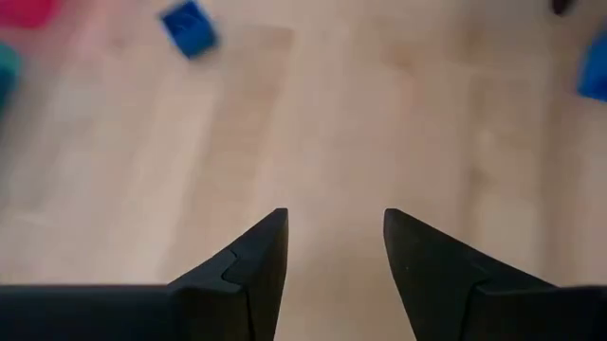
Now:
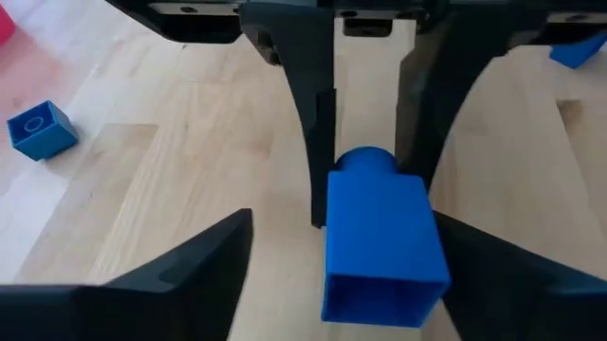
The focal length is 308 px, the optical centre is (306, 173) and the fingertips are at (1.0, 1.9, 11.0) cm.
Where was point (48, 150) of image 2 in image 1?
[195, 46]
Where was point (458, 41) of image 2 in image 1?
out of view
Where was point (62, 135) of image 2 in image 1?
[206, 33]
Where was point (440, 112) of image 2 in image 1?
out of view
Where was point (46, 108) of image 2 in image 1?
[192, 4]
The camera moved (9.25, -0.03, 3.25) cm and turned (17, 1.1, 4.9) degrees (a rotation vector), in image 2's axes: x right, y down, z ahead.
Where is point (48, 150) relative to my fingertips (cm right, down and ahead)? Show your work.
In image 1: (195, 46)
Lens distortion: small
Without the rotation = (195, 46) rotated by (-17, -1.1, -4.9) degrees = (190, 153)
Shift in x = 190 − 48 = 142 px
Pixels from centre = 190 − 306 = -116 px
Depth = (focal length × move right − pixels from centre × move ahead) ÷ shift = (308 × 9.25 − (-116) × 3.25) ÷ 142 = (2849 − (-377)) ÷ 142 = 3226 ÷ 142 = 22.7 cm
Right of the camera ≈ -19.2 cm
Down from the camera ≈ -1.7 cm
From the fingertips = (right, down, depth) − fingertips = (-19.2, -1.7, 22.7) − (1.0, 1.9, 11.0) = (-20.2, -3.6, 11.7) cm
Would the fingertips close on that exact spot? no
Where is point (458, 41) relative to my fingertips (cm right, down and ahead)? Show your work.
In image 1: out of view, so can't triangulate
Depth ≈ 9.1 cm
Right of the camera = (x − centre x) × depth ÷ focal length = (458 − 306) × 9.1 ÷ 308 = 4.5 cm
Down from the camera = (y − centre y) × depth ÷ focal length = (41 − 173) × 9.1 ÷ 308 = -3.9 cm
From the fingertips = (right, down, depth) − fingertips = (4.5, -3.9, 9.1) − (1.0, 1.9, 11.0) = (3.5, -5.8, -1.9) cm
Would the fingertips close on that exact spot? no
